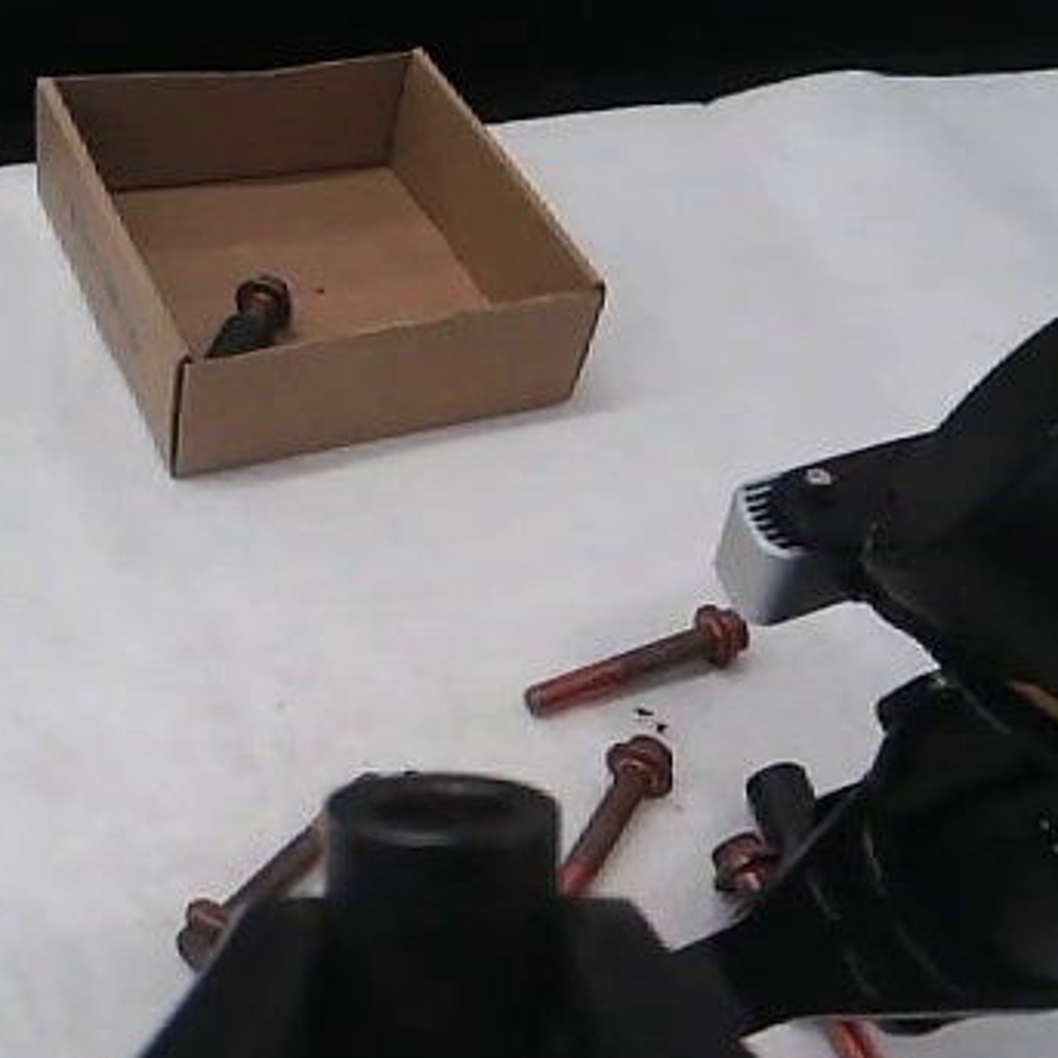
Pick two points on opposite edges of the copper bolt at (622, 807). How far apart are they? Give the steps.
Physical span ≈ 4.4 cm
Edges: (593, 880), (652, 737)
Apparent span = √((652 - 593)² + (880 - 737)²) = 155 px
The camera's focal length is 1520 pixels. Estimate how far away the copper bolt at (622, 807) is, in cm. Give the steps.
Distance = focal length × physical span / apparent span = 1520 × 4.4 / 155 = 43.1 cm
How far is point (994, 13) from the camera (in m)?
0.818
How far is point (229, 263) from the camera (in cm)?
55.1
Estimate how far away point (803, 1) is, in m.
0.753
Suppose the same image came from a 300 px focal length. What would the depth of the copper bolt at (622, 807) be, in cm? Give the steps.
Distance = focal length × physical span / apparent span = 300 × 4.4 / 155 = 8.5 cm
